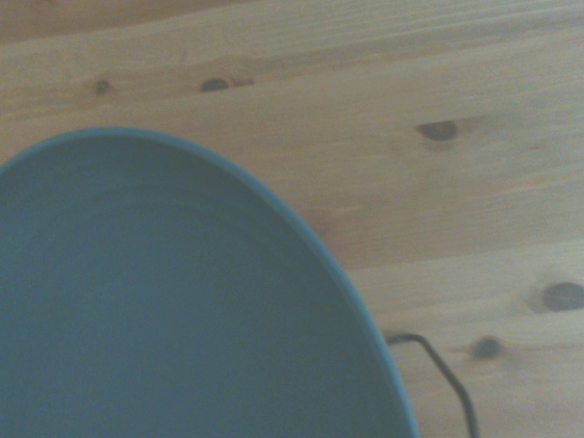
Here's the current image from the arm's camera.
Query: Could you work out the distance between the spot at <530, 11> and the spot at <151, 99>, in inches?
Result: 10.4 in
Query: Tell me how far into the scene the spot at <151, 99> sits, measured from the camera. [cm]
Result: 43.3 cm, roughly.
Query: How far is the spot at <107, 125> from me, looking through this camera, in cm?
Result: Roughly 43.3 cm.
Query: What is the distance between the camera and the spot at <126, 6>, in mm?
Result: About 438 mm.
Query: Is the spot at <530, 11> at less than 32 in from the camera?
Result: yes
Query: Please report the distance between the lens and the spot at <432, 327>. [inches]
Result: Estimated at 16.7 in.
